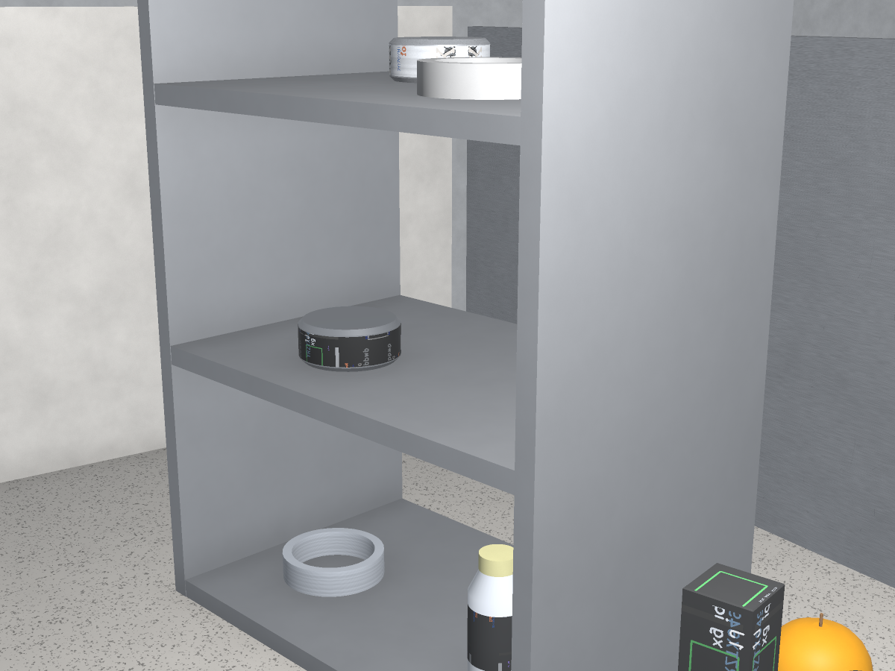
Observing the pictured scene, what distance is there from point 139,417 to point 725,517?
77.8 cm

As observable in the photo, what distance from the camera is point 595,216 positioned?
74.7 centimetres

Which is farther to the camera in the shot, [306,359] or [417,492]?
[417,492]

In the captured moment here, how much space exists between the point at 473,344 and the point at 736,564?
28.4cm

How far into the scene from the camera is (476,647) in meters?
0.924

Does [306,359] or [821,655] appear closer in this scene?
[821,655]

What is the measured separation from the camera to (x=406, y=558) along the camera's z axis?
3.751 ft

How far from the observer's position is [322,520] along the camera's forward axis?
1207 mm

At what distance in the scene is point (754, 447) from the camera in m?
0.943

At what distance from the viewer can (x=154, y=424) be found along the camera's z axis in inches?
57.42

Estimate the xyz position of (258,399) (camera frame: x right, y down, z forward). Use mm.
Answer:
(-175, 60, 1121)

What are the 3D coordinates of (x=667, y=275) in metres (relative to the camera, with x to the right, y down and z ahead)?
(0.148, -0.040, 0.814)

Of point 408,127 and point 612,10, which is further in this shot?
point 408,127

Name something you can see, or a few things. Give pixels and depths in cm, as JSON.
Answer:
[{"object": "can", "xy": [349, 338], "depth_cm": 95.8}, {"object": "bottle", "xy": [491, 610], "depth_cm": 90.9}]

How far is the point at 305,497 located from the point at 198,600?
0.151 m

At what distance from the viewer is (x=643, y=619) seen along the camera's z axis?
87.7cm

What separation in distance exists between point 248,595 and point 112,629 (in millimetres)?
119

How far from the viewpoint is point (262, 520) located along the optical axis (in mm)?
1153
